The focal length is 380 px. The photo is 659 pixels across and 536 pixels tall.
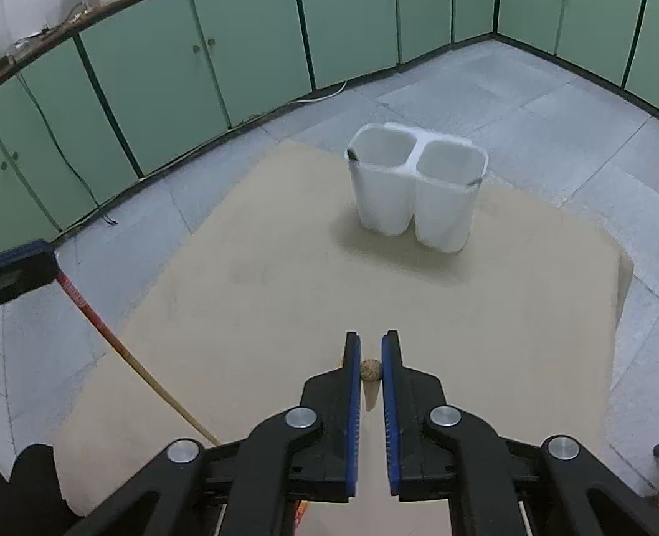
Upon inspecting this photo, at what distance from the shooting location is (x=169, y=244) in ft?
4.160

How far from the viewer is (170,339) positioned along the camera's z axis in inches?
17.52

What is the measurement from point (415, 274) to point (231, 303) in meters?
0.227

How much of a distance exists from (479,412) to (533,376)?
0.071 m

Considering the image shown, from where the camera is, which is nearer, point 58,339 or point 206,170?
point 58,339

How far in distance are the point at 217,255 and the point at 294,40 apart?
129.6 centimetres

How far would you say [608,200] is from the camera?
108.8 cm

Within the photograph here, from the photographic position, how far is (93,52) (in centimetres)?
99.7

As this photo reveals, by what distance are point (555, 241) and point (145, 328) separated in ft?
1.808

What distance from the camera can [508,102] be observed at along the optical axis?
1515 mm

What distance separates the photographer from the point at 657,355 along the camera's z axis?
746 millimetres

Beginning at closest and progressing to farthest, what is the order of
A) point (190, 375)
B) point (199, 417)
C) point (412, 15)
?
1. point (199, 417)
2. point (190, 375)
3. point (412, 15)

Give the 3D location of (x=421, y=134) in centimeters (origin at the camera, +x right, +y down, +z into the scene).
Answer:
(10.2, -15.1, 40.7)

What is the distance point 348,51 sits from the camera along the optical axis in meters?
1.564

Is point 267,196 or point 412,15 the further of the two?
point 412,15

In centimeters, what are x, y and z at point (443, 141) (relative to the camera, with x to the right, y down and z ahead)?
(12.6, -14.0, 39.7)

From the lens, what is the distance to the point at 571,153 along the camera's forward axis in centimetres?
125.7

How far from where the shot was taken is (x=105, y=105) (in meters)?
1.157

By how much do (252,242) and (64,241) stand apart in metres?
1.376

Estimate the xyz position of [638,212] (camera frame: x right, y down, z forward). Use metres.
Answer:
(1.103, -0.186, 1.034)

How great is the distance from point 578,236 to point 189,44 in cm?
140.0

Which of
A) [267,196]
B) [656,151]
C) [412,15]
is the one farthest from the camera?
[412,15]
